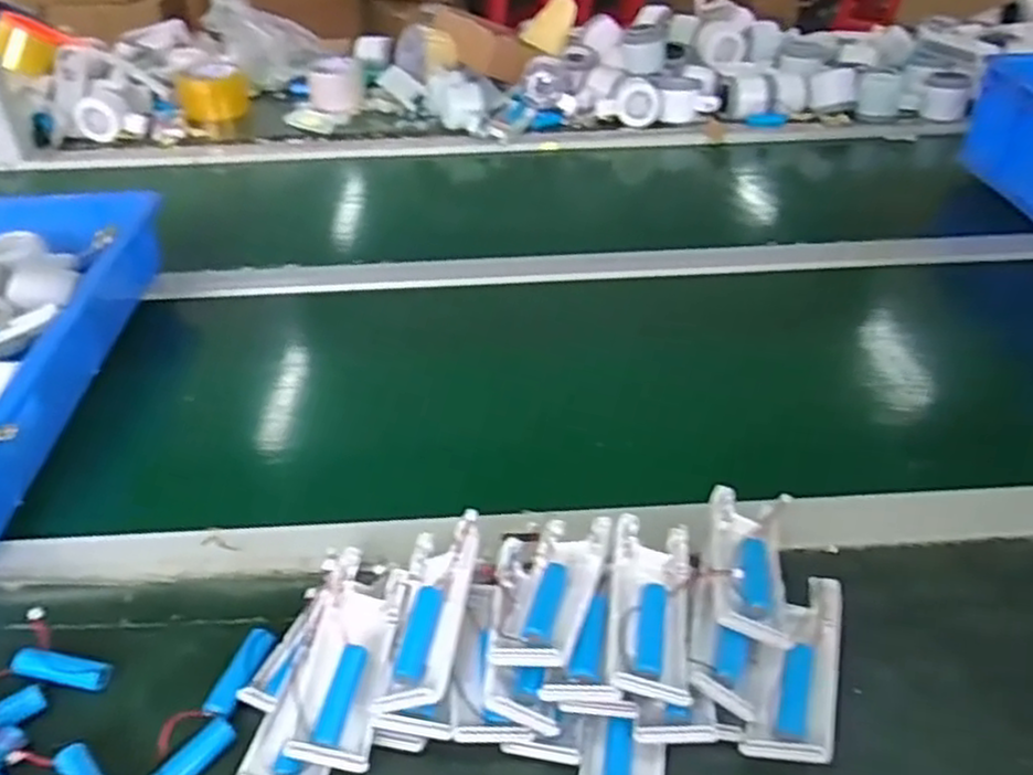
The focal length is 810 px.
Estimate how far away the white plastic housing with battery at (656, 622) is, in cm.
41.5
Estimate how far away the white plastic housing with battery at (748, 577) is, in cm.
45.5
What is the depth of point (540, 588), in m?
0.422
